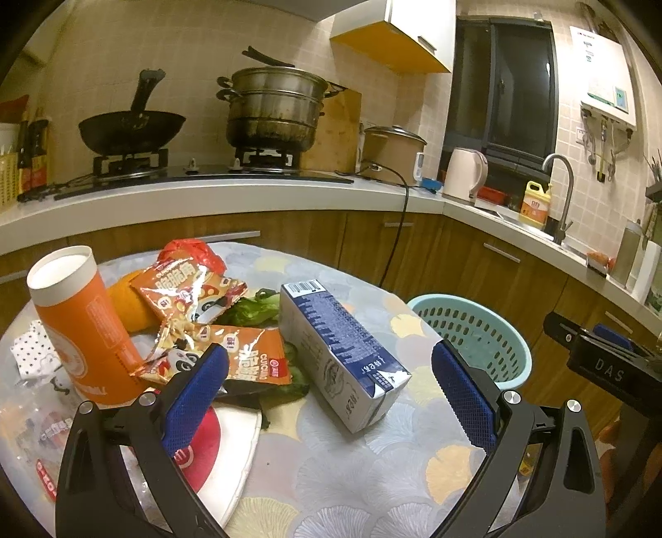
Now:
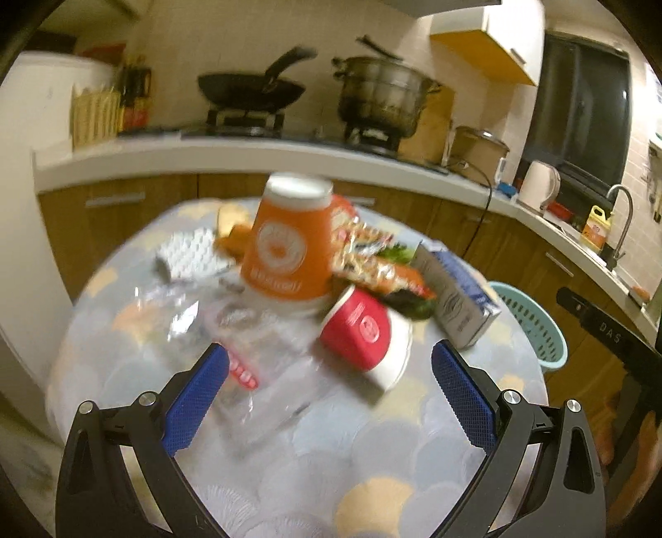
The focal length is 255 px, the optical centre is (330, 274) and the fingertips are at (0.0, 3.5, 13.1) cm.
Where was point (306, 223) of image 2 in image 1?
[64, 316]
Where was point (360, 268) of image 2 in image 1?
[193, 343]
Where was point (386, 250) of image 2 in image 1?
[235, 308]
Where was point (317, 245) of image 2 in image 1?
[91, 340]
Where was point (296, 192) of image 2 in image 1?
[45, 279]
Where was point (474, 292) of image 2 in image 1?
[362, 355]
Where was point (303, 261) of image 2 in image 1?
[87, 364]
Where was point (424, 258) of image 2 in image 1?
[289, 307]
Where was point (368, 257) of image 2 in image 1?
[204, 325]
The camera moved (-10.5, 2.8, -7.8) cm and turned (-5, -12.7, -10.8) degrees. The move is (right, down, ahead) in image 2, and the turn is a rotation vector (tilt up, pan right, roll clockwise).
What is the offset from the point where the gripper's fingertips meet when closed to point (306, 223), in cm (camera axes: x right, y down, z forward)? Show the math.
In image 1: (64, 316)
Lens distortion: too large to triangulate
Depth by eye ≈ 18.4 cm
Right of the camera = (x - centre x) × depth / focal length = (306 - 330) × 18.4 / 255 = -1.7 cm
Down from the camera = (y - centre y) × depth / focal length = (223 - 274) × 18.4 / 255 = -3.7 cm
From the fingertips = (right, down, depth) - fingertips = (-1.7, -3.7, 18.4) - (0.0, 3.5, 13.1) = (-1.7, -7.2, 5.3) cm
Between the fingers? no
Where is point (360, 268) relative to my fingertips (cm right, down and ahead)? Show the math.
In image 1: (193, 343)
Lens distortion: too large to triangulate
Depth by eye ≈ 27.3 cm
Right of the camera = (x - centre x) × depth / focal length = (360 - 330) × 27.3 / 255 = 3.2 cm
Down from the camera = (y - centre y) × depth / focal length = (268 - 274) × 27.3 / 255 = -0.6 cm
From the fingertips = (right, down, depth) - fingertips = (3.2, -0.6, 27.3) - (0.0, 3.5, 13.1) = (3.2, -4.1, 14.2) cm
Between the fingers? no
